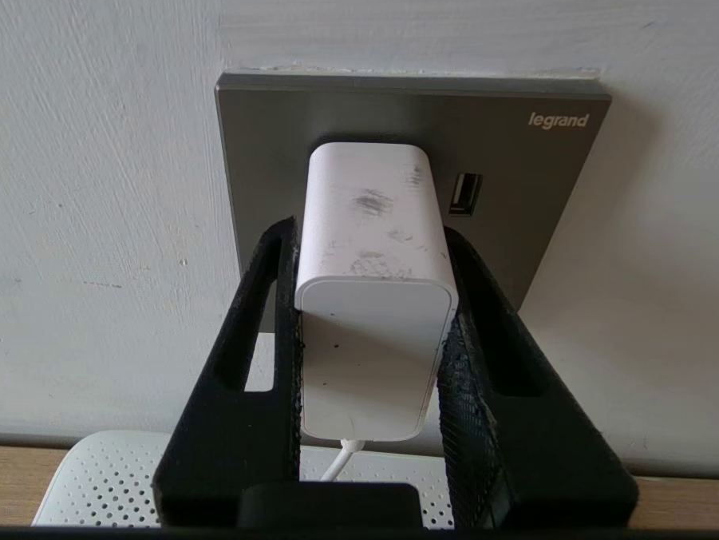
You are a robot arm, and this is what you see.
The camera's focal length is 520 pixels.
- the adapter seen at (374, 284) major axis length: 70 millimetres
- estimated depth of the adapter seen at (374, 284): 93 millimetres
- the adapter seen at (374, 284) span across: 30 millimetres
